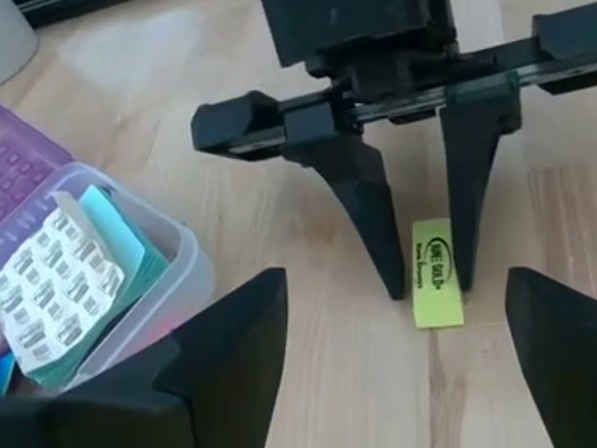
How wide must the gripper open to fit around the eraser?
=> 0.018 m
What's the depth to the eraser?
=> 0.222 m
